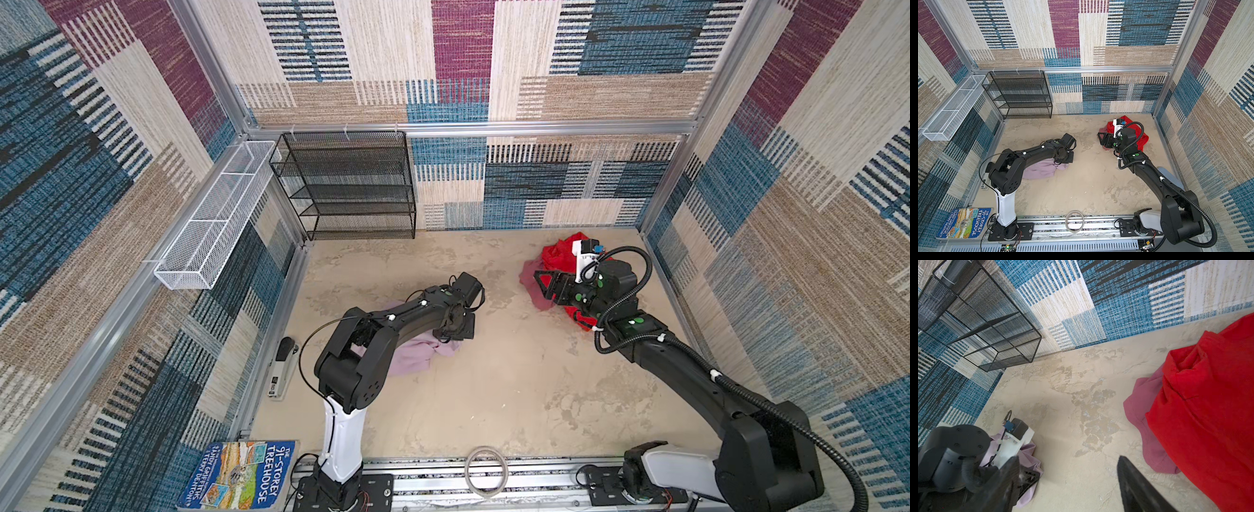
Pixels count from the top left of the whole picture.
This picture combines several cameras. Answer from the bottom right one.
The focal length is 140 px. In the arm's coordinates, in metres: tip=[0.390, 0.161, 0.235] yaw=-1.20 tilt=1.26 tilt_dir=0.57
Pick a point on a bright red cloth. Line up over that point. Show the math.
Bright red cloth: at (1218, 402)
Going straight down, the gripper lands at: (1135, 499)
Gap right in the picture ≈ 0.145 m
Gap up in the picture ≈ 0.081 m
Picture right, in the arm's axes = (cos(yaw), sin(yaw)) = (cos(-1.20), sin(-1.20)) = (0.362, -0.932)
Picture up, in the arm's axes = (-sin(yaw), cos(yaw)) = (0.932, 0.362)
Move = gap right * picture right + gap up * picture up = 0.145 * (0.362, -0.932) + 0.081 * (0.932, 0.362) = (0.128, -0.106) m
New position = tip + move = (0.390, 0.161) + (0.128, -0.106) = (0.518, 0.055) m
Length of the move = sqrt(0.128^2 + (-0.106)^2) = 0.166 m
Lined up already (within 0.02 m)? 0.166 >= 0.02, so no
